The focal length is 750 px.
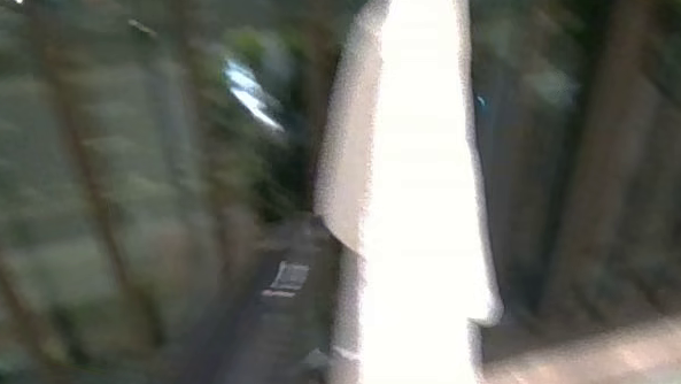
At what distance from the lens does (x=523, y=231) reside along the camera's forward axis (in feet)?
3.799

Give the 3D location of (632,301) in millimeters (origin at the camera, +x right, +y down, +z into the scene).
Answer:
(537, 200, 1301)

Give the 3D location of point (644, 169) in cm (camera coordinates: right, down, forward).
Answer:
(47.4, -3.8, 111.4)

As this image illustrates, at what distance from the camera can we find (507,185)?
1.075m

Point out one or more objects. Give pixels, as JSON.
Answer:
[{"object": "shirt", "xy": [417, 251]}]

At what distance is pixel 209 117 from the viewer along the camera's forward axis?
0.902 metres

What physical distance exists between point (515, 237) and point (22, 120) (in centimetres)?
68.7

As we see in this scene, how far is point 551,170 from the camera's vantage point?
1096 millimetres

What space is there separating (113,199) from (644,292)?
2.991 ft

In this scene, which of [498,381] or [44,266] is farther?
[498,381]

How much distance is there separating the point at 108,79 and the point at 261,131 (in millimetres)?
173

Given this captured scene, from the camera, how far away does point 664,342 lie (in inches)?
50.86

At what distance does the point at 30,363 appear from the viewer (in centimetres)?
108.1

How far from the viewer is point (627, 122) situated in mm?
1040

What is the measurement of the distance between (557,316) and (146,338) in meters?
0.678

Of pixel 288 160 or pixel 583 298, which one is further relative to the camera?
pixel 583 298

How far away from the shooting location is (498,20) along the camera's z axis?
2.965ft
